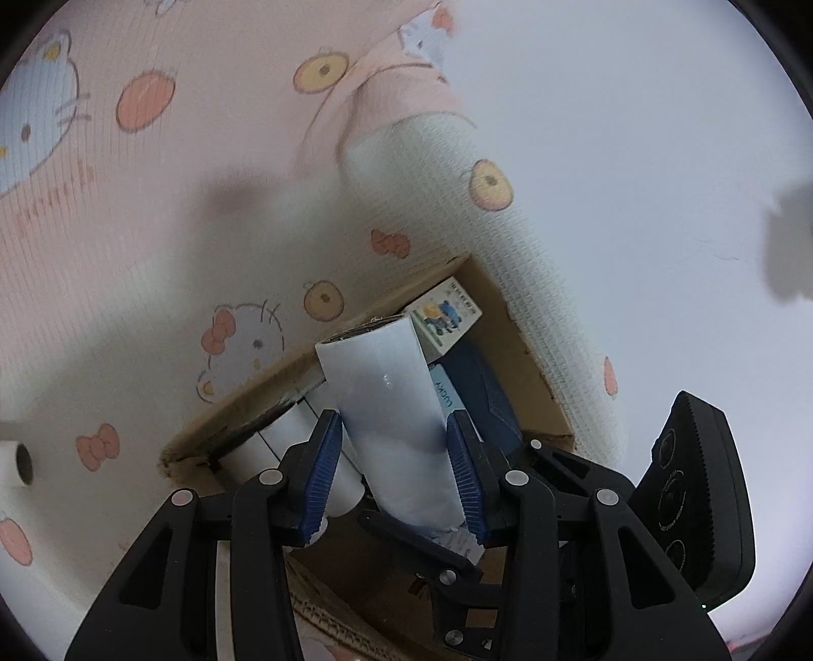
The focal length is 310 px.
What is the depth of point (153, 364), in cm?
23.8
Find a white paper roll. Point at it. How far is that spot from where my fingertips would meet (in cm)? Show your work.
Where the fingertips would meet: at (400, 420), depth ≈ 13.1 cm
White paper roll: at (374, 365), depth ≈ 11.4 cm
Forward = object depth - fingertip depth = 11.4 - 13.1 = -1.7 cm
Right of the fingertips ≈ -0.9 cm
Down from the fingertips ≈ -2.5 cm
Straight-line distance = sqrt(forward^2 + right^2 + down^2) = sqrt((-1.7)^2 + (-0.9)^2 + (-2.5)^2) = 3.2 cm
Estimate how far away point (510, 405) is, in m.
0.320
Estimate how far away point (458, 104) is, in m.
0.284
